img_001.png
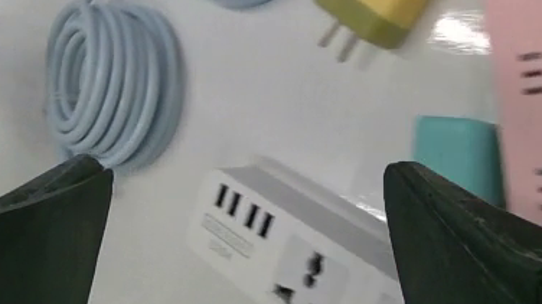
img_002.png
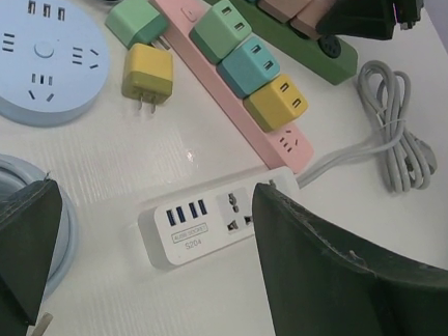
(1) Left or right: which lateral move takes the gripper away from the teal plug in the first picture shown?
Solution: left
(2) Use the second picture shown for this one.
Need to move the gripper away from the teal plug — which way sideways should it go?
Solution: right
